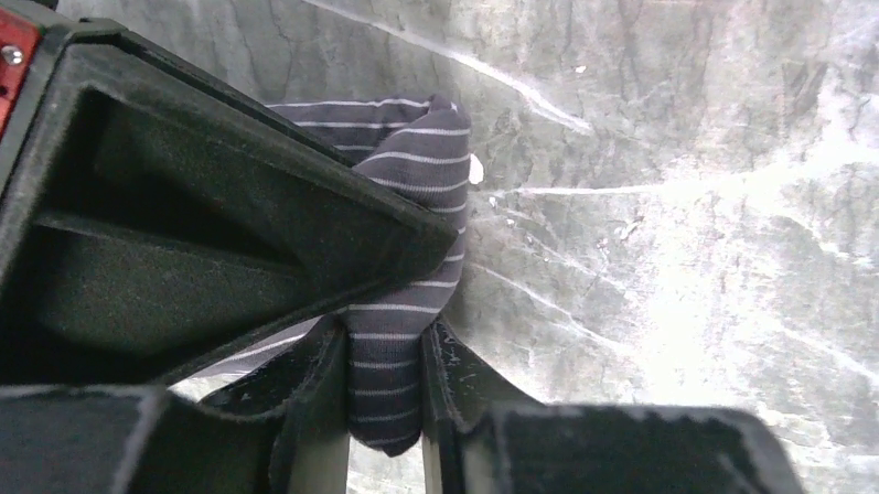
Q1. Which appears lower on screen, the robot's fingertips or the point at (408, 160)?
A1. The robot's fingertips

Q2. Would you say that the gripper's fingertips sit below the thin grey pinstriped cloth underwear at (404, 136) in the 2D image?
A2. Yes

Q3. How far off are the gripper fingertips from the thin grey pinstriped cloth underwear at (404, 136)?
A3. Approximately 2.3 inches

